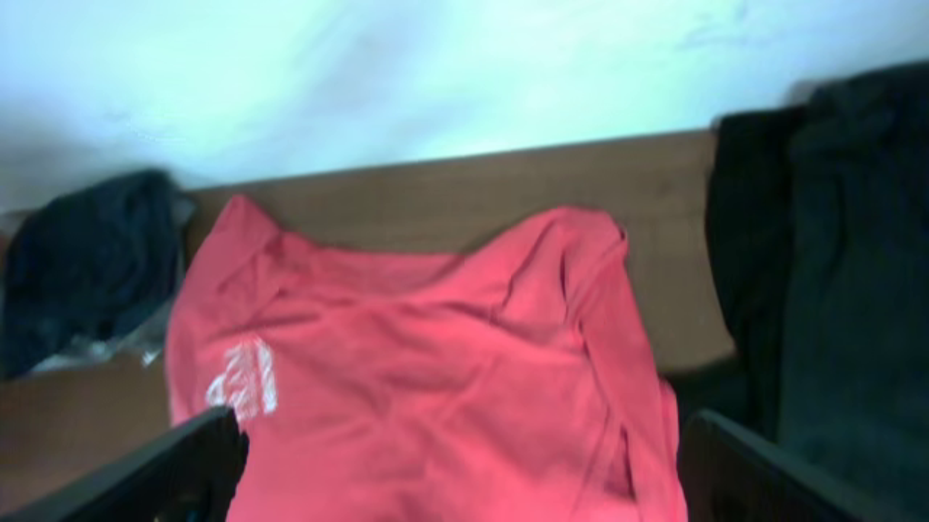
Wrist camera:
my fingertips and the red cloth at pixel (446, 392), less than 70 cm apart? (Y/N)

Y

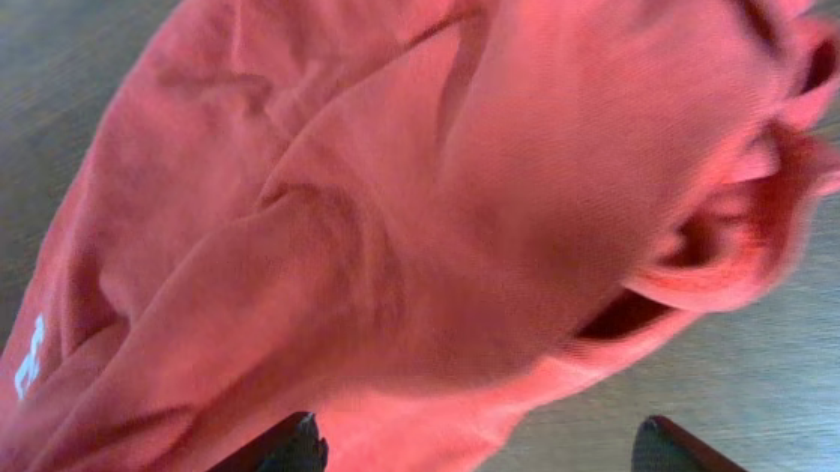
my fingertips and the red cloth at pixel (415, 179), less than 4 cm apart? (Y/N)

N

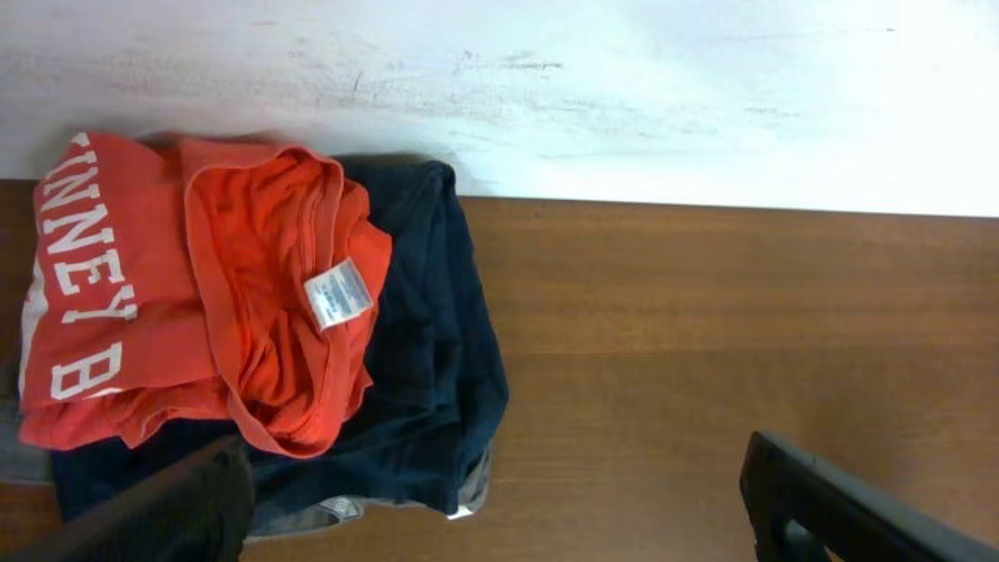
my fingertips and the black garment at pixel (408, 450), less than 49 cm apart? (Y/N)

Y

